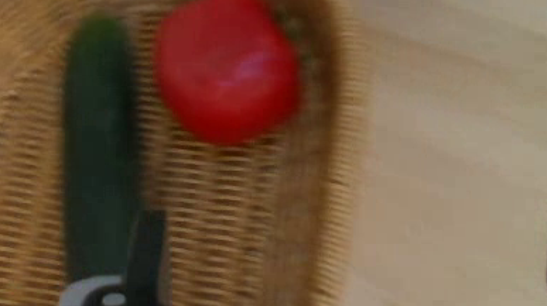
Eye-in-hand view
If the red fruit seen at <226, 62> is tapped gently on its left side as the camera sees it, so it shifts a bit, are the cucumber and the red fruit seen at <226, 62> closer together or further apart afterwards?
further apart
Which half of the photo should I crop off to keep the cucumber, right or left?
right
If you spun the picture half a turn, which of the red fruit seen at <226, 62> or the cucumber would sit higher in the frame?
the cucumber
